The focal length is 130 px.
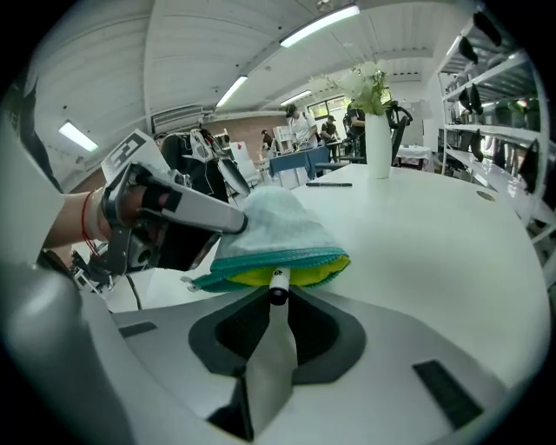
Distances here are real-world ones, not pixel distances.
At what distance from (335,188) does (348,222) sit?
0.17 meters

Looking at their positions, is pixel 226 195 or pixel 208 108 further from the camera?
pixel 208 108

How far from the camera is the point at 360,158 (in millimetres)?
1058

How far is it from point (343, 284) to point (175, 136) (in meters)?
1.48

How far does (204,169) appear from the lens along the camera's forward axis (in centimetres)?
103.2

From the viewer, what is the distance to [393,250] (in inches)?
5.19

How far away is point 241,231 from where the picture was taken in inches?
4.87

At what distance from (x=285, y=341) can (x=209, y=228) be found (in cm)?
11.9

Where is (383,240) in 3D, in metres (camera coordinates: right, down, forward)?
(0.142, 0.025, 0.151)

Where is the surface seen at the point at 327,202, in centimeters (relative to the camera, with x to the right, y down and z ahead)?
(10.9, -4.6, 28.9)

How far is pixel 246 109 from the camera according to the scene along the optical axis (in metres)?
3.71

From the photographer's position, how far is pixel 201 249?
13.2 cm

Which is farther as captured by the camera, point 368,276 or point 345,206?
point 345,206

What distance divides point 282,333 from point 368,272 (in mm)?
108

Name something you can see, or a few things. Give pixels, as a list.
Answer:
- pen (276, 284)

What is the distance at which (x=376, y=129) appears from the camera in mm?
250

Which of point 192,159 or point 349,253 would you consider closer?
point 349,253

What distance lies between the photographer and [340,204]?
0.26 metres
